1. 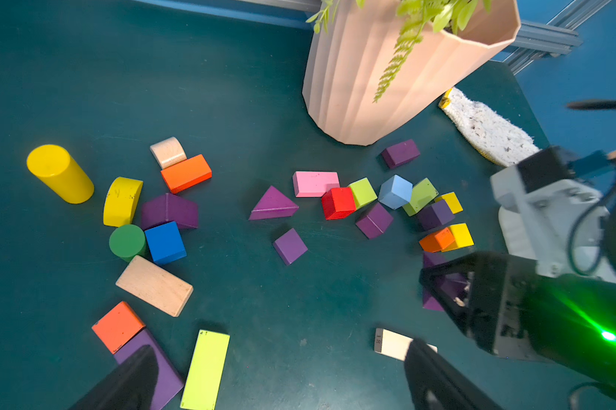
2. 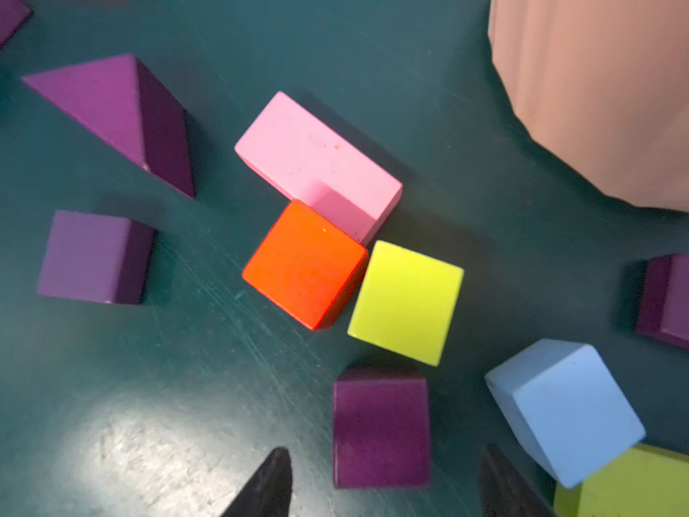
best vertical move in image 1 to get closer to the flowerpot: up
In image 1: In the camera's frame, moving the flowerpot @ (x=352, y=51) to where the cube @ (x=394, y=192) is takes 8.0 cm to the right, 12.9 cm down and 8.1 cm forward.
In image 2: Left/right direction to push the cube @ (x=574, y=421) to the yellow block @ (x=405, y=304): left.
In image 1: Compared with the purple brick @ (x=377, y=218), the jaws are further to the left in the image.
